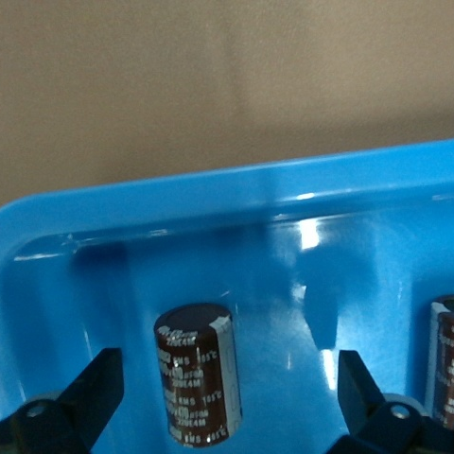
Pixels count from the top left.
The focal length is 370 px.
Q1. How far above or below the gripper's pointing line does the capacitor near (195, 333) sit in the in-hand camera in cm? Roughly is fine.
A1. up 3

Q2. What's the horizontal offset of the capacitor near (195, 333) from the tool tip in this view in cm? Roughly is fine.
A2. left 1

